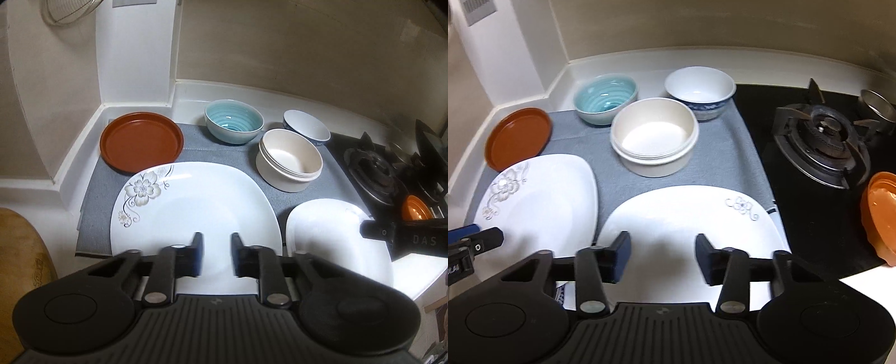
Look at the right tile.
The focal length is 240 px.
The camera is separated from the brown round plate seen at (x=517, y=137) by 39.0 centimeters.
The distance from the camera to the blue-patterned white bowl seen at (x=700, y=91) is 41.4 centimeters.
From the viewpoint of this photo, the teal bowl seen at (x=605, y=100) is 42.8 centimeters away.
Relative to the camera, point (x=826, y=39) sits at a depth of 43.6 centimeters.
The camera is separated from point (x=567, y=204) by 31.3 centimeters.
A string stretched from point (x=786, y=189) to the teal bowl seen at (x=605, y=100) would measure 35.7 centimeters.
